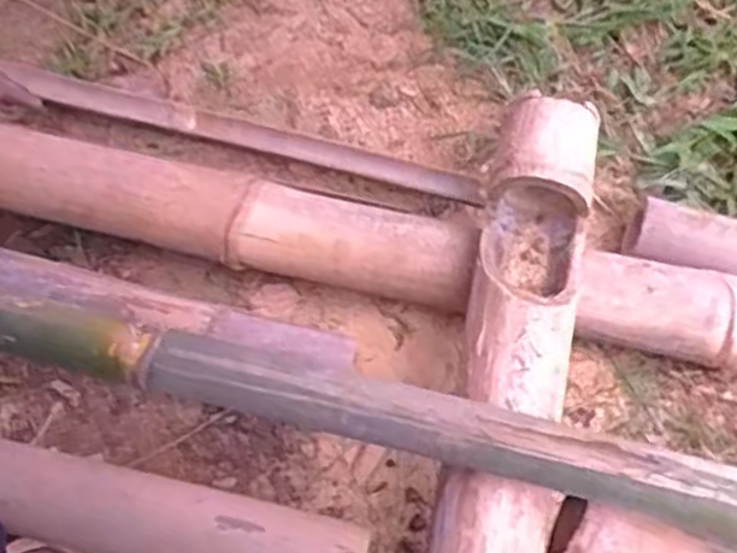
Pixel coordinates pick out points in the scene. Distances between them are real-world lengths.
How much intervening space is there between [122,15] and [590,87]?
56.5 cm

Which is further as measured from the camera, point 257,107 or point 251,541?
point 257,107

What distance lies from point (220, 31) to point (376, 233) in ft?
1.254

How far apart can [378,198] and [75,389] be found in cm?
36.7

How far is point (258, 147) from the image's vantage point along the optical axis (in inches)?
36.21

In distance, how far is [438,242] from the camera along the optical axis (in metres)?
0.805

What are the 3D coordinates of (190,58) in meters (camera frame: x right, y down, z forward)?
(-0.206, -0.252, 0.973)

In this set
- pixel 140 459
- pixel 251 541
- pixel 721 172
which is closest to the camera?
pixel 251 541

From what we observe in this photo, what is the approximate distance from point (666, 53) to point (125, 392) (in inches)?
28.73

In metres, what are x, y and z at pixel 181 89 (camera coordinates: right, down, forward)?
(-0.217, -0.216, 0.973)

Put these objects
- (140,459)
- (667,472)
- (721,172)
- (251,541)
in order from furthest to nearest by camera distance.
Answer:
(721,172)
(140,459)
(251,541)
(667,472)

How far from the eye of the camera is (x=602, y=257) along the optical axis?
0.824 meters

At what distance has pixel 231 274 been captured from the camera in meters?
0.851

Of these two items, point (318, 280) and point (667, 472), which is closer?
point (667, 472)

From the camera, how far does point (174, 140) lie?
36.41 inches

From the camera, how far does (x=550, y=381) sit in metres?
0.684

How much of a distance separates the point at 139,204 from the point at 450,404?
0.367m

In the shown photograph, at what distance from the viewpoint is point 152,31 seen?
1014 mm

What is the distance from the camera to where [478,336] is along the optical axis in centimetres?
70.5

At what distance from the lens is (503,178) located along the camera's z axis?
2.488 ft

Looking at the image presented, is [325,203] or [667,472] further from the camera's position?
[325,203]

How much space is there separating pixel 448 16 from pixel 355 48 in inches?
4.54

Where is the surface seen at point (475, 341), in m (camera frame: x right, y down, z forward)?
(0.088, 0.054, 0.706)
